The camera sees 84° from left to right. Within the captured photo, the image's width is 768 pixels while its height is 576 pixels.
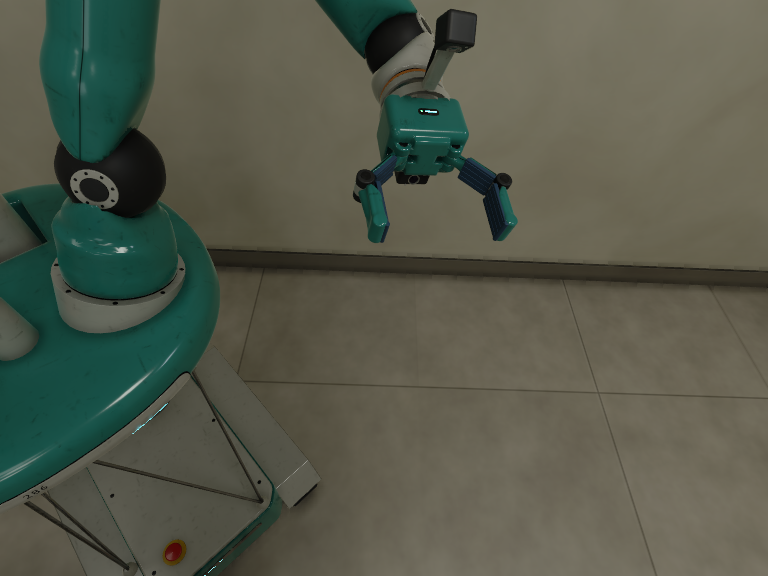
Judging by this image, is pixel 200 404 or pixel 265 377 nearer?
pixel 200 404

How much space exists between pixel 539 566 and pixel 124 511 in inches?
40.20

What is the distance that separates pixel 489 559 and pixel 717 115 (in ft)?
4.43

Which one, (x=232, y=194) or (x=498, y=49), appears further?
(x=232, y=194)

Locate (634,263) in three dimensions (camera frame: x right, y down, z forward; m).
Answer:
(0.973, -0.095, 1.651)

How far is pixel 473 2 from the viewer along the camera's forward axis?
0.97 m

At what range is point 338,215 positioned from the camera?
4.858 ft

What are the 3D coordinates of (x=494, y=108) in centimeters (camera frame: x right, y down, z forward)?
(30.3, -49.2, 116.5)

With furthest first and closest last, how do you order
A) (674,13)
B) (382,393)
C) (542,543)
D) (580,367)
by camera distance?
(580,367) → (382,393) → (542,543) → (674,13)

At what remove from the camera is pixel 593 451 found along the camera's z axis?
1294mm

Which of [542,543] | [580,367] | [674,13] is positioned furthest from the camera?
[580,367]

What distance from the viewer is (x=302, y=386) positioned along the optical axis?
1.39 meters

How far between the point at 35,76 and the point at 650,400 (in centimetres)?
204.3

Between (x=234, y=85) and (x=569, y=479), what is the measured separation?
4.748ft

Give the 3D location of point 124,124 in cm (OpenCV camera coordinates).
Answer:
(-26.5, -16.7, 43.4)

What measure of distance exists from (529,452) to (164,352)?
1.11m

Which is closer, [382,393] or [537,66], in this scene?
[537,66]

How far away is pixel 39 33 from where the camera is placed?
1.03 m

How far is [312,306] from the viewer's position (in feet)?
5.20

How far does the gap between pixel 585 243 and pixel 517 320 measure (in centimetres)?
37.8

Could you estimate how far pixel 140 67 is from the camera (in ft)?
1.36

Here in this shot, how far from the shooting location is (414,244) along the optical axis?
1.59 m

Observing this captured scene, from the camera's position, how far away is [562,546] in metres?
1.13
